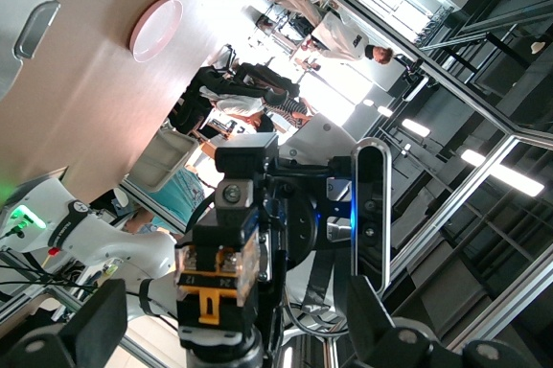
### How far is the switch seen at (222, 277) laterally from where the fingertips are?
left 11 millimeters

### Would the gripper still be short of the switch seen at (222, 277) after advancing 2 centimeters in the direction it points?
yes

